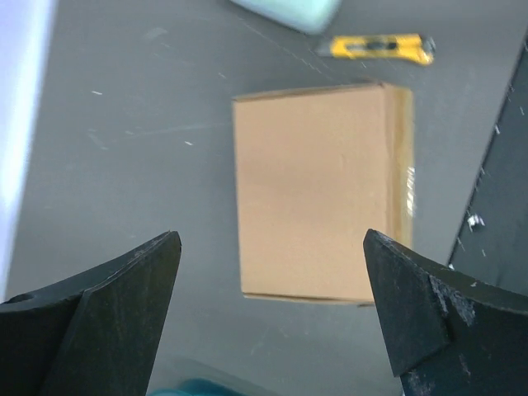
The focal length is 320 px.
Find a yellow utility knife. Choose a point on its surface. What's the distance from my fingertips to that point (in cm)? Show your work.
Where the fingertips would meet: pixel (270, 240), depth ≈ 14.9 cm
Yellow utility knife: pixel (411, 47), depth ≈ 41.5 cm
Ahead = object depth - fingertip depth = 41.5 - 14.9 = 26.6 cm
Right of the fingertips ≈ 18.5 cm
Down from the fingertips ≈ -21.6 cm
Distance = sqrt(ahead^2 + right^2 + down^2) = sqrt(26.6^2 + 18.5^2 + (-21.6)^2) = 38.9 cm
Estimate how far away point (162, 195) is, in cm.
52.3
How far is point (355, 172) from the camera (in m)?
0.382
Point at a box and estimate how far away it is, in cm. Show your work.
Pixel: (325, 154)
Opposite edges: (322, 88), (330, 302)
Apparent size = sqrt((330 - 322)^2 + (302 - 88)^2) = 214 px
Actual size ≈ 26.5 cm
Distance from the camera = focal length * actual size / apparent size = 320 * 26.5 / 214 = 39.6 cm
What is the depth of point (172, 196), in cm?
51.9
